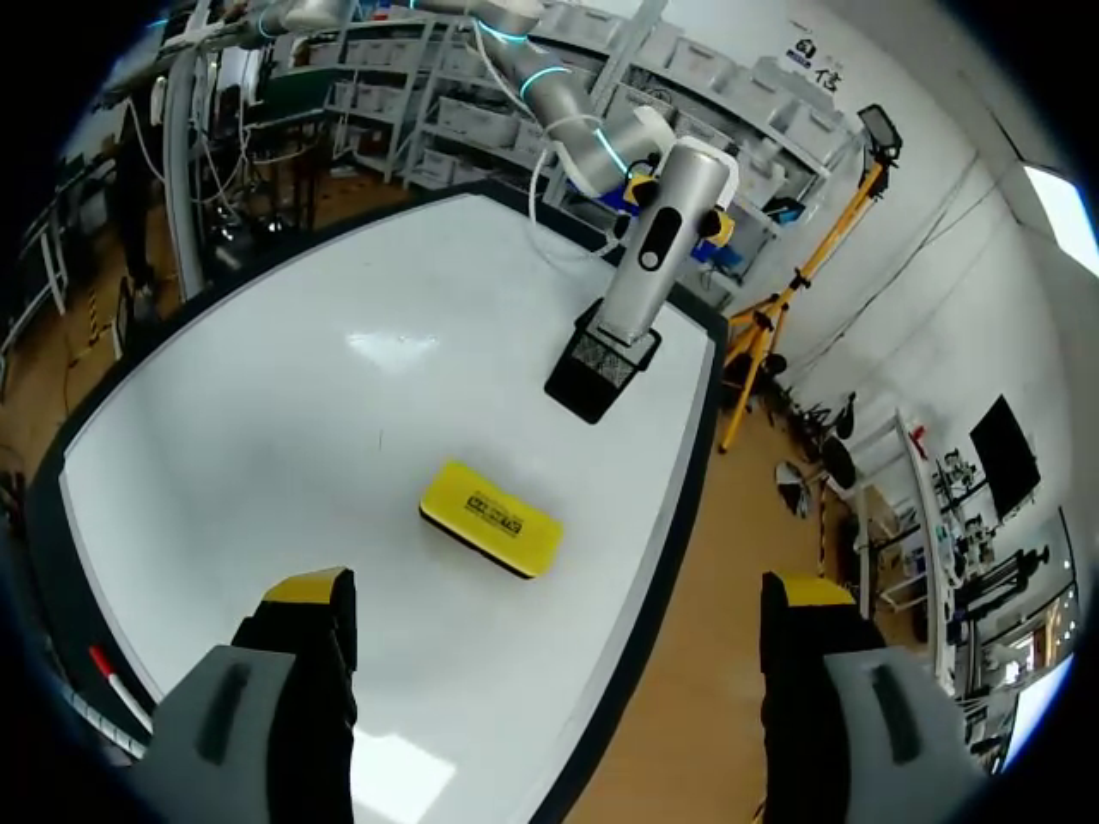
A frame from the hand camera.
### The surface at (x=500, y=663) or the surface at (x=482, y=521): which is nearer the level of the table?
the surface at (x=500, y=663)

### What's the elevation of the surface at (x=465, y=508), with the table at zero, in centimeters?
2.6 centimeters

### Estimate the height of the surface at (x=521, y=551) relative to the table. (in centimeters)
2.7 centimeters

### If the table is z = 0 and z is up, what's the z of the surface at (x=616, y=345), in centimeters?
9.7 centimeters

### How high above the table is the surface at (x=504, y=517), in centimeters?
2.6 centimeters

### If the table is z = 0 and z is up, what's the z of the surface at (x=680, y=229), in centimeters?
22.1 centimeters

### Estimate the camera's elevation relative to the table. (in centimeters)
28.5 centimeters

